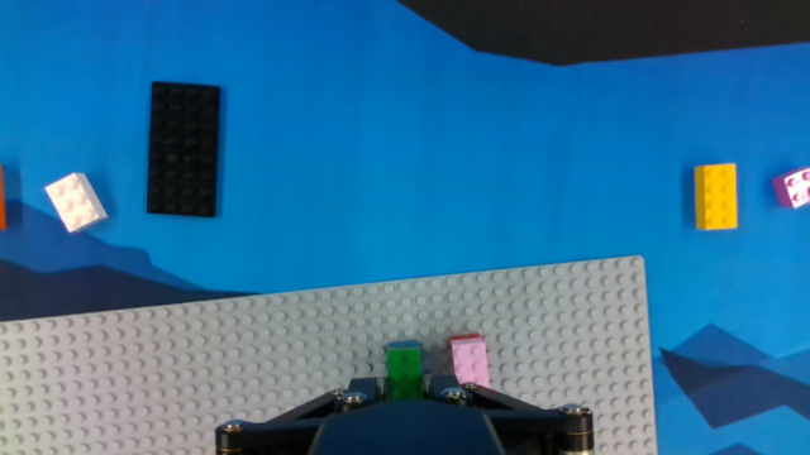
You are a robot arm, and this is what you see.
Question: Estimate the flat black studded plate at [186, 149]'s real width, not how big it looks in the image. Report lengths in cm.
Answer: Roughly 3.4 cm

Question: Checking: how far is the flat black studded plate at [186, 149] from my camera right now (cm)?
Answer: Roughly 28.1 cm

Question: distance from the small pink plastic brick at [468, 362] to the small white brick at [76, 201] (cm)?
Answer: Roughly 20.3 cm

